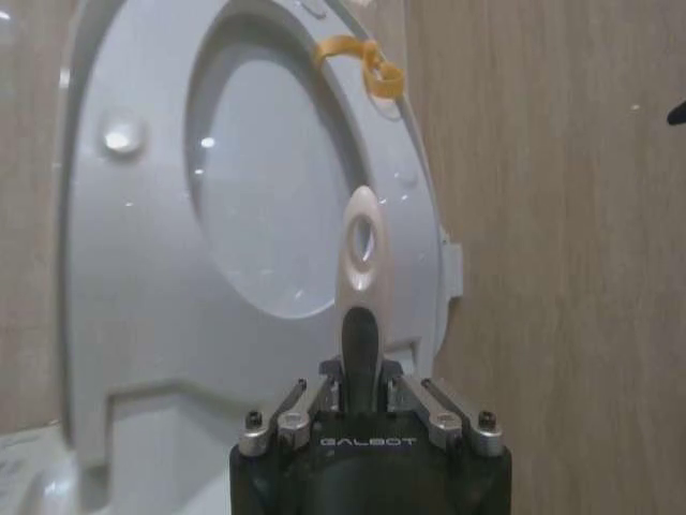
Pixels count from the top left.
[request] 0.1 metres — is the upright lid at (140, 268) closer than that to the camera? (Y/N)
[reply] N.
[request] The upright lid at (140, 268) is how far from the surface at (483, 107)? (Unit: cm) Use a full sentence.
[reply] The surface at (483, 107) and the upright lid at (140, 268) are 68.9 centimetres apart.
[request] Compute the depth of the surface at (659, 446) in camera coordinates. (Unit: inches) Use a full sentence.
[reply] Measured from the camera, the surface at (659, 446) is 18.4 inches away.
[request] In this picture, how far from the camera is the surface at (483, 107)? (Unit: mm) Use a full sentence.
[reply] Measured from the camera, the surface at (483, 107) is 732 millimetres away.
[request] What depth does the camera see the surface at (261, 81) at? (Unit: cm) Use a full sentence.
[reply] From the lens, the surface at (261, 81) is about 44.6 centimetres away.
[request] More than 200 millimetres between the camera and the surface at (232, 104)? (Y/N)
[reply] Y.
